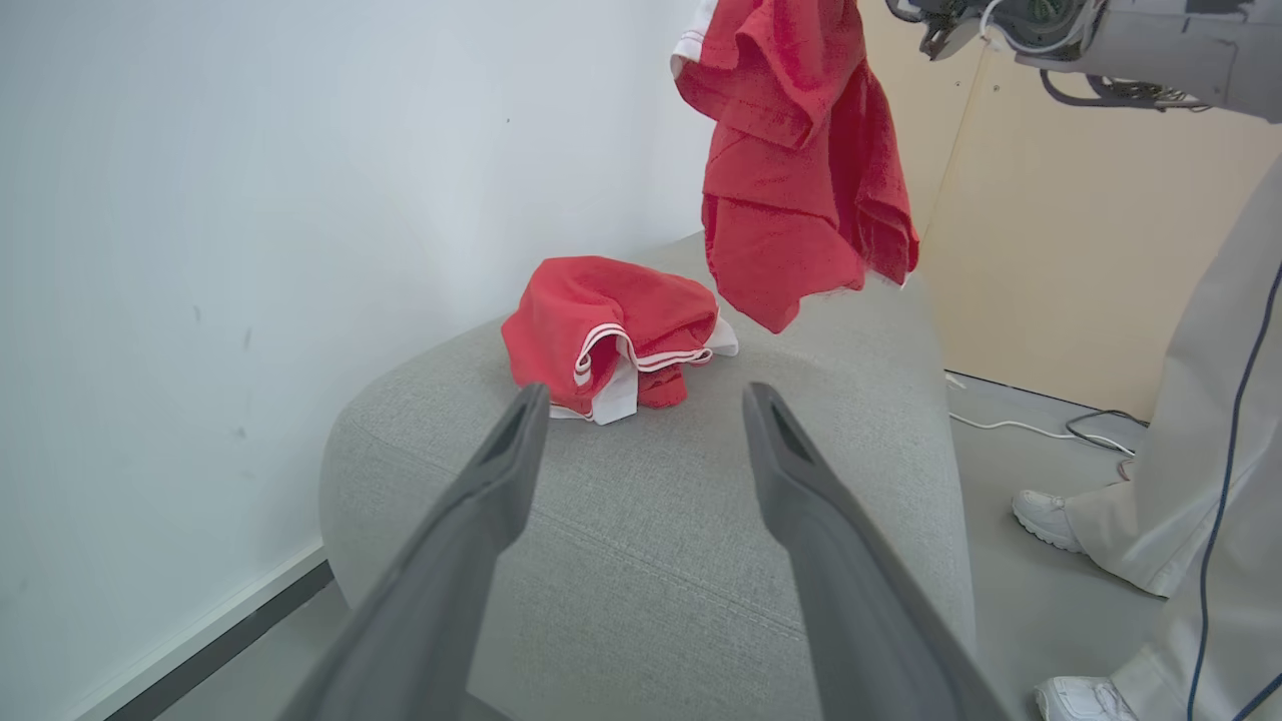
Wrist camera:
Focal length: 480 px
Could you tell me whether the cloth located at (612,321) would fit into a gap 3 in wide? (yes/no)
no
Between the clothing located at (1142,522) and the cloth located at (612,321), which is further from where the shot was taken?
the clothing
